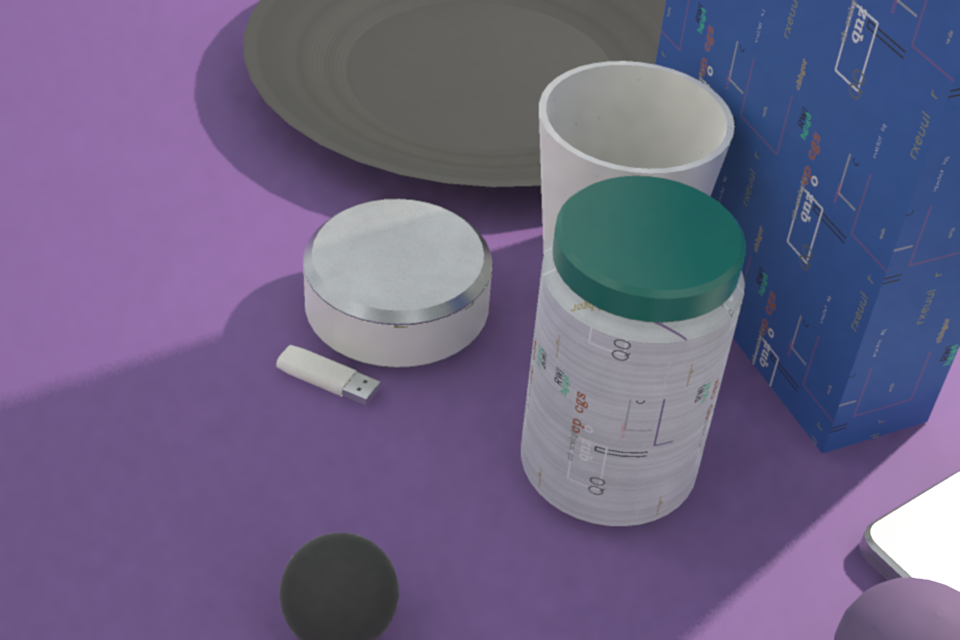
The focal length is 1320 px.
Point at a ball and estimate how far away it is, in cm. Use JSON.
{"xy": [339, 589], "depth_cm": 45.5}
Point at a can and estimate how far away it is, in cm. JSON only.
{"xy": [397, 283], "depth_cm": 57.9}
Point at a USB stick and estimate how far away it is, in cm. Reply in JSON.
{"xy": [328, 374], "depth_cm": 57.4}
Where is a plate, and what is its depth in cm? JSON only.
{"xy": [435, 75], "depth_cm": 75.7}
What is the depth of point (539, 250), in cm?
65.5
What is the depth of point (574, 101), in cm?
58.6
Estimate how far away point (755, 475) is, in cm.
55.6
